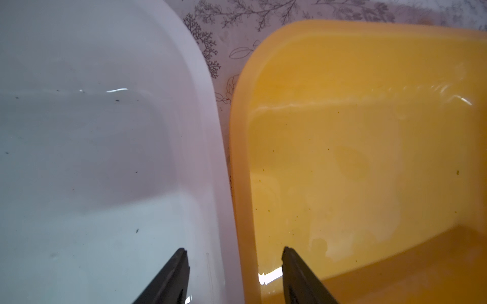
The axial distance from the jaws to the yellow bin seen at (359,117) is 10.8 cm.
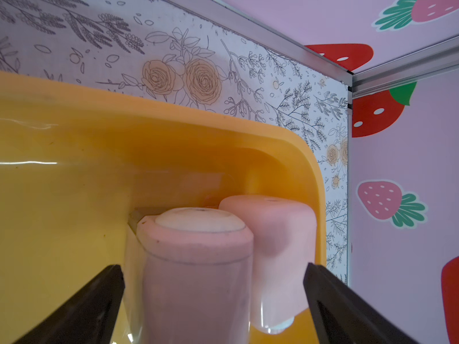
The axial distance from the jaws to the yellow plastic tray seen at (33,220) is 2.8 cm.
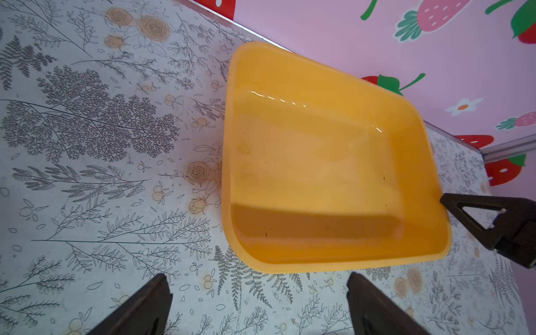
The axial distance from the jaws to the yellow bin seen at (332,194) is 18.9 cm.
